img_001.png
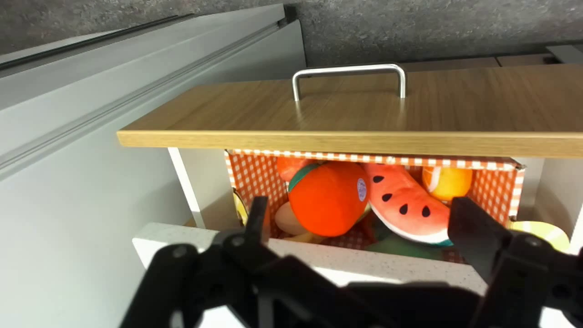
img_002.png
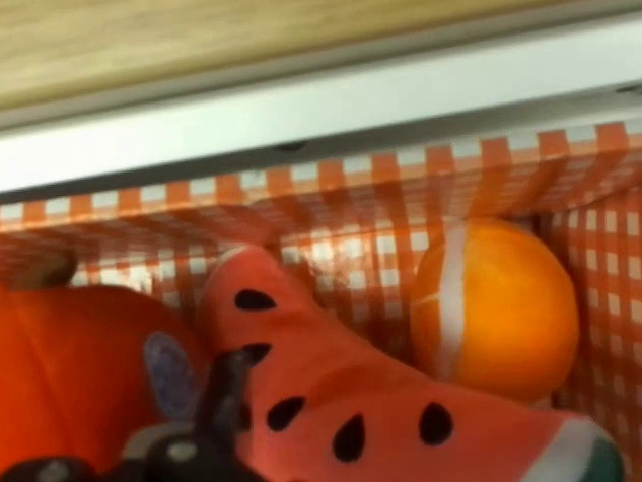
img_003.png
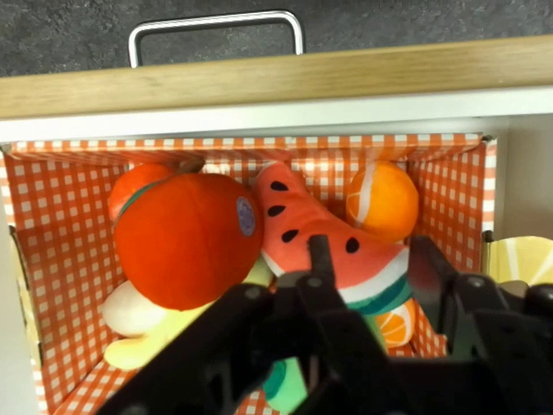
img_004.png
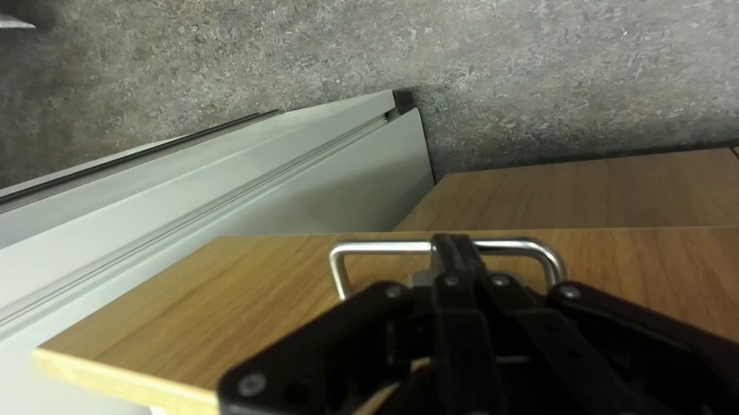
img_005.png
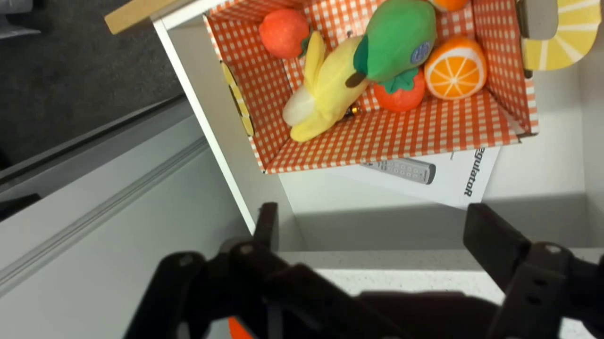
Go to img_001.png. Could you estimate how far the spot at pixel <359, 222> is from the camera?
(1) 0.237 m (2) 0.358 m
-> (2)
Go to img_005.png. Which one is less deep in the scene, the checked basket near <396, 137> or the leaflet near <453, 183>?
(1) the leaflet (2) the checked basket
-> (2)
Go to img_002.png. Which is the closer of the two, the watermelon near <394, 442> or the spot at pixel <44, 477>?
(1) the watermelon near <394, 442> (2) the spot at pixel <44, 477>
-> (2)
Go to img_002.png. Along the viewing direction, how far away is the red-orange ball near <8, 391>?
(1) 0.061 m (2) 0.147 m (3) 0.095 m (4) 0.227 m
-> (2)
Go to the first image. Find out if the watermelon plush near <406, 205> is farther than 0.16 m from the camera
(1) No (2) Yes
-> (2)
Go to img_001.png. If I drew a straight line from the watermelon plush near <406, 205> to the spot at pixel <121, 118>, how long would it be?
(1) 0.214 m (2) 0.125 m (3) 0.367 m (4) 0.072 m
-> (3)
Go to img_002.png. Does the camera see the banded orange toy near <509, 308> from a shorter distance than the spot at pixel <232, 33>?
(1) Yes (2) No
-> (2)
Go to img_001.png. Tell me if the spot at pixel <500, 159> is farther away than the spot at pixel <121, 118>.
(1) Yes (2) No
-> (2)
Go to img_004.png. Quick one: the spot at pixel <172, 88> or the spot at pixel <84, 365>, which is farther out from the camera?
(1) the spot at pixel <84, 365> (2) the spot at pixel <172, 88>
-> (2)
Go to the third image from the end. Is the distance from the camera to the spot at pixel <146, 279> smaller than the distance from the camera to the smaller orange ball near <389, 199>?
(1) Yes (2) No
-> (1)
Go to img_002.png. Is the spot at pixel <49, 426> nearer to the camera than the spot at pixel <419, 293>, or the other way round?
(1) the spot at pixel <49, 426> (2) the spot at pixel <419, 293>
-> (1)
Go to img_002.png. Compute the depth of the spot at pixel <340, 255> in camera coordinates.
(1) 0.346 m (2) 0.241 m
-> (2)
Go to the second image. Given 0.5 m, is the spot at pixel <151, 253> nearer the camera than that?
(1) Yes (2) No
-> (1)
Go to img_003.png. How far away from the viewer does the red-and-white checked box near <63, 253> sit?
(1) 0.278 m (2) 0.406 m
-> (1)
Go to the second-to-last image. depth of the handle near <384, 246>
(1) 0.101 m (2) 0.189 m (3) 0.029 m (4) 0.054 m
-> (2)
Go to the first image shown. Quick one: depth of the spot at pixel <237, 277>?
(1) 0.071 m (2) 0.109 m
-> (2)
